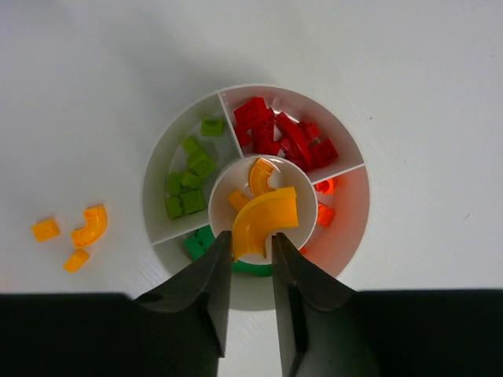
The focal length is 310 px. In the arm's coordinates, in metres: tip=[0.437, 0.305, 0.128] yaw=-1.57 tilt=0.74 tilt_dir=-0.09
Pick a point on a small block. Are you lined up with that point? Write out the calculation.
Small block: pixel (45, 229)
Where the gripper would land if lowered vertically: (251, 236)
Error right in the image ≈ -0.170 m
Error up in the image ≈ -0.024 m (measured parallel to the ground, though from here the point appears above the landing spot)
Image right, in the arm's axes = (cos(yaw), sin(yaw)) = (cos(-1.57), sin(-1.57)) = (0.001, -1.000)
Image up, in the arm's axes = (-sin(yaw), cos(yaw)) = (1.000, 0.001)
Move = error right · image right + error up · image up = -0.170 · (0.001, -1.000) + (-0.024) · (1.000, 0.001) = (-0.024, 0.170) m
Goal = tip + move = (0.437, 0.305) + (-0.024, 0.170) = (0.413, 0.475) m
Length of the move = √((-0.024)² + 0.170²) = 0.172 m
Lined up (within 0.02 m)? 0.172 ≥ 0.02, so no
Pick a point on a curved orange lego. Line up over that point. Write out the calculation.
Curved orange lego: pixel (86, 236)
Where the gripper would land if lowered vertically: (251, 236)
Error right in the image ≈ -0.137 m
Error up in the image ≈ -0.031 m
Image right, in the arm's axes = (cos(yaw), sin(yaw)) = (cos(-1.57), sin(-1.57)) = (0.001, -1.000)
Image up, in the arm's axes = (-sin(yaw), cos(yaw)) = (1.000, 0.001)
Move = error right · image right + error up · image up = -0.137 · (0.001, -1.000) + (-0.031) · (1.000, 0.001) = (-0.031, 0.137) m
Goal = tip + move = (0.437, 0.305) + (-0.031, 0.137) = (0.406, 0.442) m
Length of the move = √((-0.031)² + 0.137²) = 0.140 m
Lined up before moving (within 0.02 m)? 0.140 ≥ 0.02, so no
